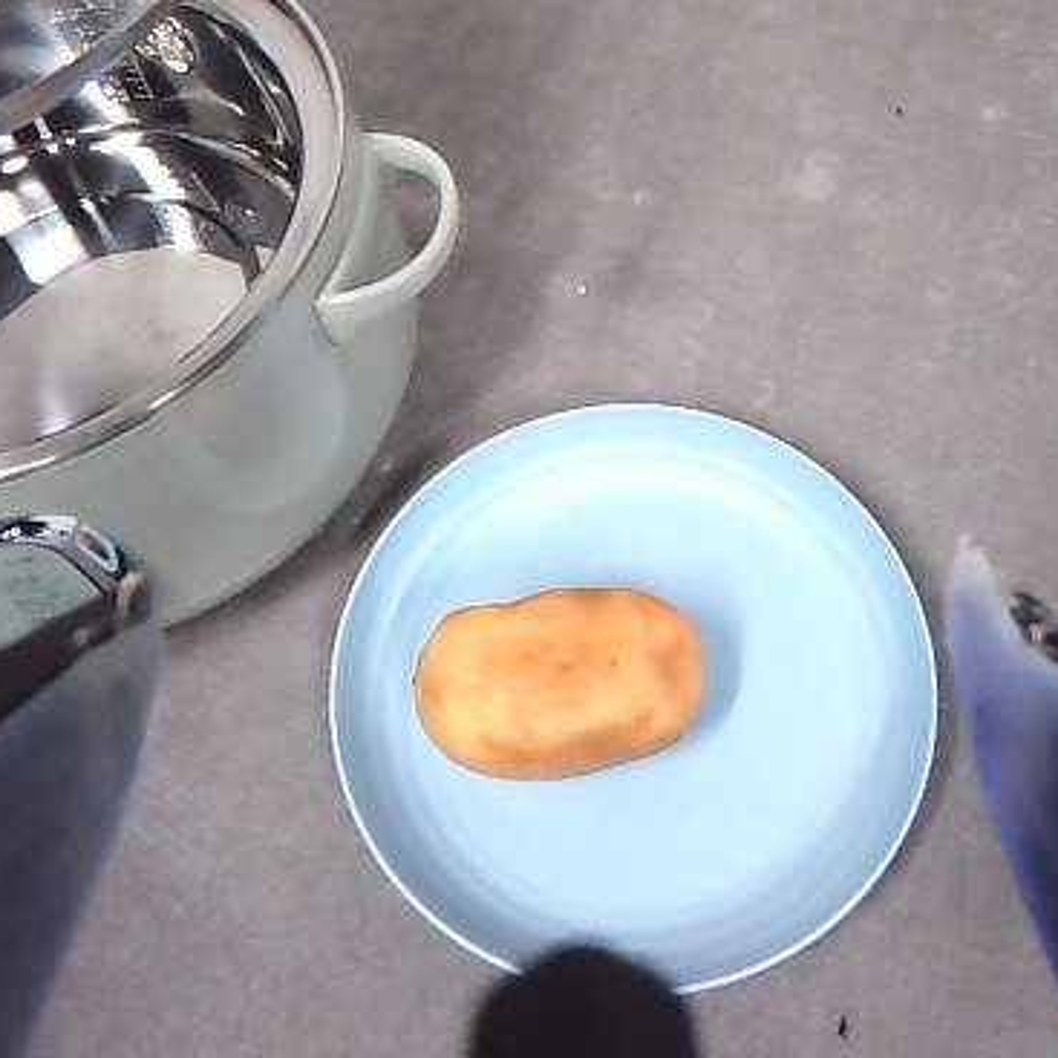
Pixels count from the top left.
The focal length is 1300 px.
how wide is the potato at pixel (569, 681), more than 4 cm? Yep
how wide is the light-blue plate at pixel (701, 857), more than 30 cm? Nope
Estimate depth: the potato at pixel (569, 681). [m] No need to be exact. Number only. 0.40
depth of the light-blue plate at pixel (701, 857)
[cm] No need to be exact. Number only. 42
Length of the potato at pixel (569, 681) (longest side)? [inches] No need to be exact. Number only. 4
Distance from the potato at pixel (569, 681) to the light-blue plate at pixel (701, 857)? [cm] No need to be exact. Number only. 8
